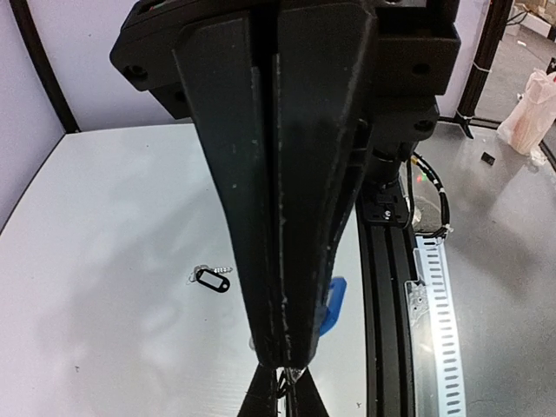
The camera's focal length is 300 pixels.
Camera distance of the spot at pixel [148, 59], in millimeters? Approximately 71 millimeters.
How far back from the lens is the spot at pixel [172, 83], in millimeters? Approximately 89 millimeters.
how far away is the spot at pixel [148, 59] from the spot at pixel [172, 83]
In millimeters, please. Approximately 17 millimeters.
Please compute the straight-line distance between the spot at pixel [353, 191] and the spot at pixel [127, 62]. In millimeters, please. Approximately 78 millimeters.
